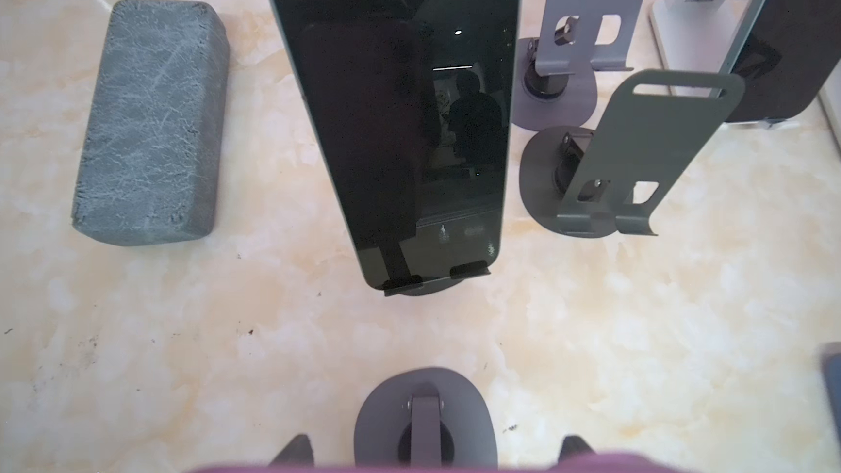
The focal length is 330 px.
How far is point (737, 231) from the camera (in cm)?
23.0
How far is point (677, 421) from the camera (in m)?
0.198
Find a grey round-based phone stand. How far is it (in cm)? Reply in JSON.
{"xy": [422, 421], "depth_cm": 17.7}
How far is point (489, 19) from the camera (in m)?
0.098
